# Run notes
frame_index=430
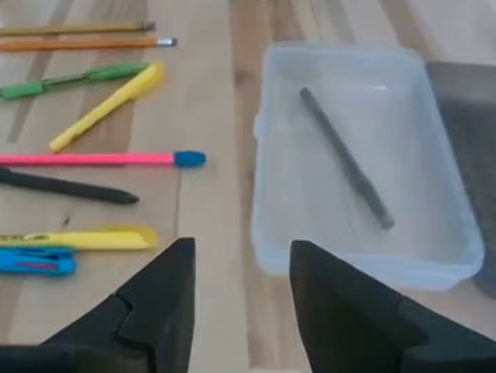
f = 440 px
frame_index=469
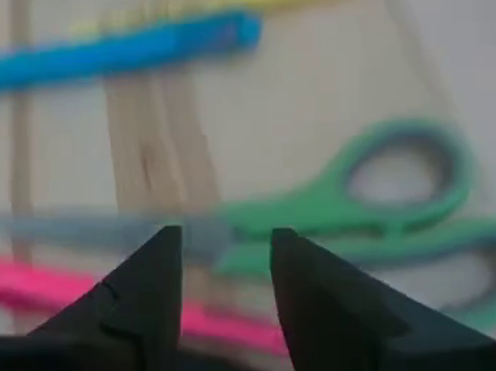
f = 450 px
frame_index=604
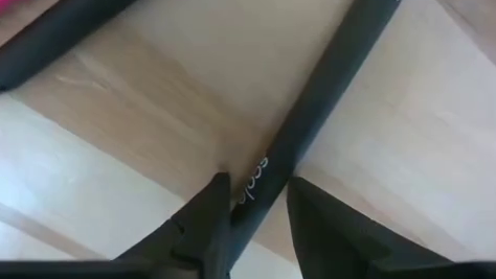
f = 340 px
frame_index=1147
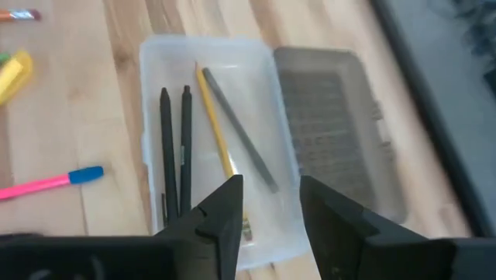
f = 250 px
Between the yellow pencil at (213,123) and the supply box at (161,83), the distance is 68 millimeters.
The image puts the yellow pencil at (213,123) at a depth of 257 millimeters.
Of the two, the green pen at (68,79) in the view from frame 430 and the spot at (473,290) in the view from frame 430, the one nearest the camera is the spot at (473,290) in the view from frame 430.
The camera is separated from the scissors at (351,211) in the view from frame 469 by 160 millimeters.
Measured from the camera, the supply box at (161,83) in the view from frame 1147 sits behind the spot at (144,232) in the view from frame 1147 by 41 millimeters.
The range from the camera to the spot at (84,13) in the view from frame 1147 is 254 millimeters.
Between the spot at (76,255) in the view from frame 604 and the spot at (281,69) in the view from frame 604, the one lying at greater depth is the spot at (76,255) in the view from frame 604.
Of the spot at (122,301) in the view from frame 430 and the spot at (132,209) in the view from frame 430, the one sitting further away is the spot at (132,209) in the view from frame 430.
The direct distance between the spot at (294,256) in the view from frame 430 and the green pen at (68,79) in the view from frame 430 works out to 347 millimeters.
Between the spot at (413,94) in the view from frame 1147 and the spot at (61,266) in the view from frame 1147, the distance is 460 millimeters.
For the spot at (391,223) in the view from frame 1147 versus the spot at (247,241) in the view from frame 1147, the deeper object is the spot at (247,241) in the view from frame 1147.
